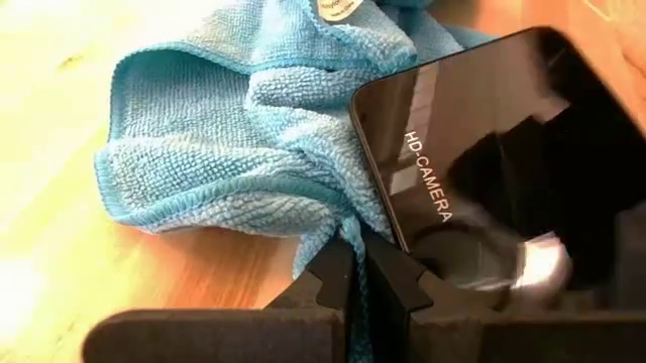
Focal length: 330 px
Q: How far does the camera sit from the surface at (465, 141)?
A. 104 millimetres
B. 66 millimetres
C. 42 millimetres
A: A.
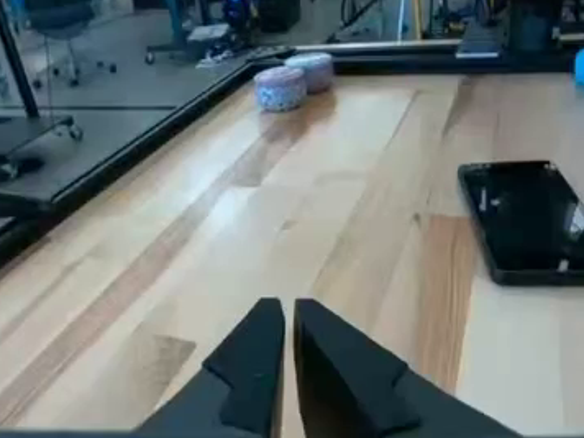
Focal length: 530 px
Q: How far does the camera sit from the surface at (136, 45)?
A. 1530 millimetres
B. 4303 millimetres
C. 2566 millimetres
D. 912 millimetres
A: B.
